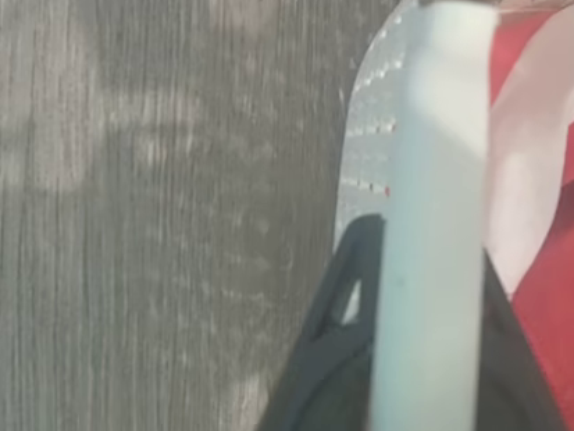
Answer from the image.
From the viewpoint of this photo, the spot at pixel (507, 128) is 7 inches away.
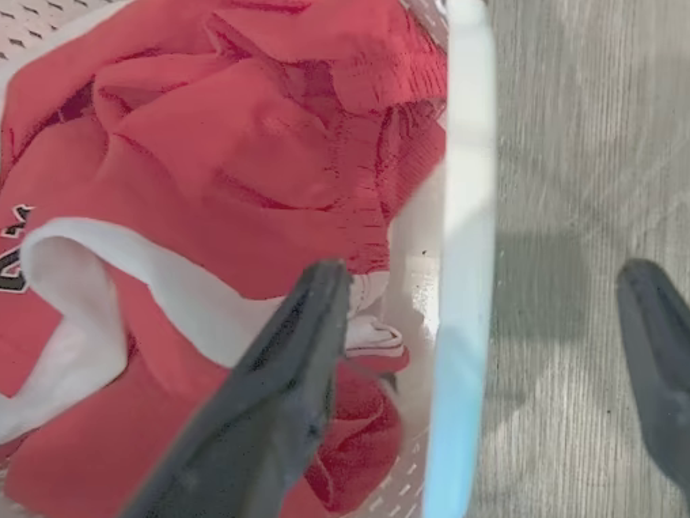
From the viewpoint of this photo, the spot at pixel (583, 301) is 11 inches away.
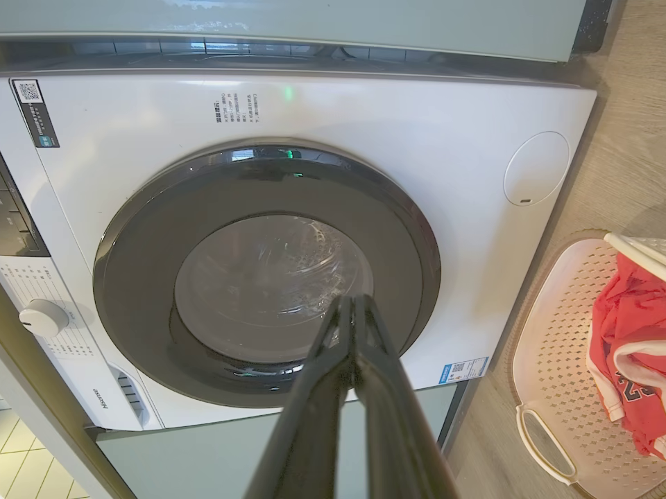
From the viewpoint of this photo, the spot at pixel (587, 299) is 18 inches away.
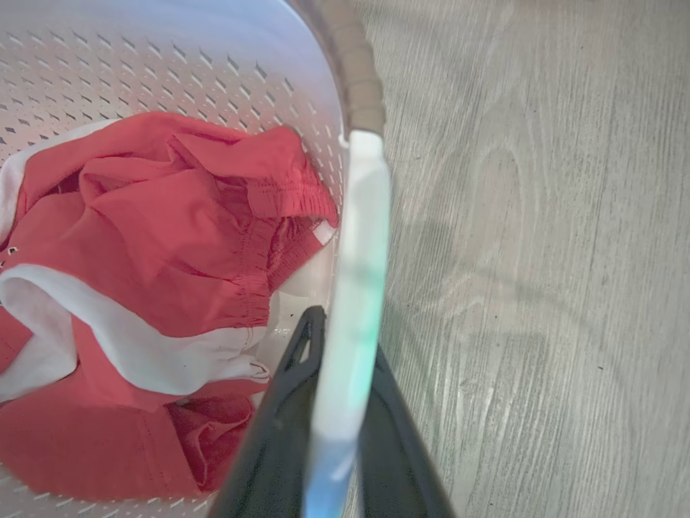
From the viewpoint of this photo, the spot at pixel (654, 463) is 9 inches away.
